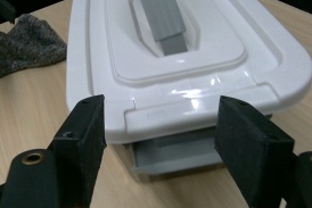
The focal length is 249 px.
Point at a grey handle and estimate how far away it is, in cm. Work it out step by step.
Position in the image: (160, 7)
Edges: (145, 16), (176, 5)
Apparent span = √((176 − 145)² + (16 − 5)²) = 33 px
Physical span ≈ 2.5 cm
Depth = focal length × physical span ÷ apparent span = 249 × 2.5 ÷ 33 = 18.9 cm
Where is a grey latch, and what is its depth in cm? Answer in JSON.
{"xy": [176, 156], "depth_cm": 16.0}
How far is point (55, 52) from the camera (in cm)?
40.4
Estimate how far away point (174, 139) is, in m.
0.165
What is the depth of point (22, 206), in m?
0.050
